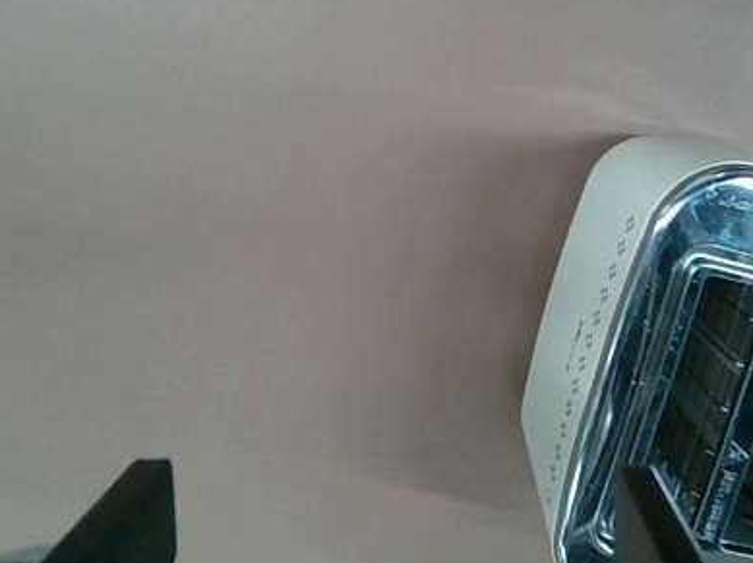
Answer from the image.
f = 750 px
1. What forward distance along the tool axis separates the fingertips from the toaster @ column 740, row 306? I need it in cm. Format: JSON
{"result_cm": 21.6}
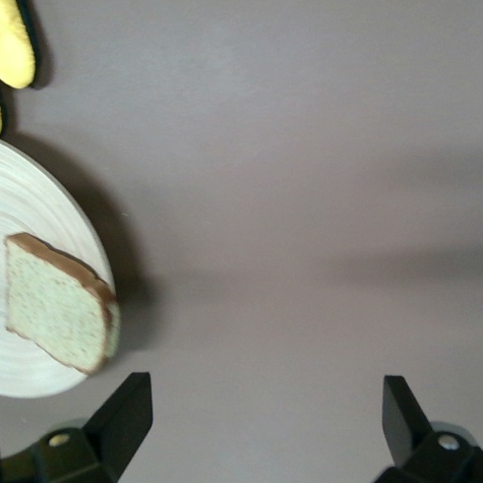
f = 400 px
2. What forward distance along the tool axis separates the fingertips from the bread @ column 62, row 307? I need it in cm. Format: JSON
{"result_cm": 21.9}
